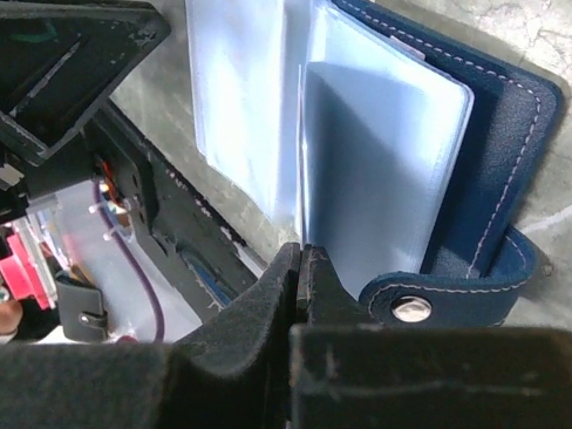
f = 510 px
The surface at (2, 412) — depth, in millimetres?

About 33 mm from the camera.

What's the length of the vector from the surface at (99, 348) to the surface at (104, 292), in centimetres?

About 73.3 cm.

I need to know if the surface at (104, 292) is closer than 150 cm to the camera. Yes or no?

Yes

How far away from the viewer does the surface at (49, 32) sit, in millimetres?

Approximately 215 mm.

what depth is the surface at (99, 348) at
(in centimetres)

That's 3.5 cm.

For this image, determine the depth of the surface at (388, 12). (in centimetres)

About 13.6 cm.

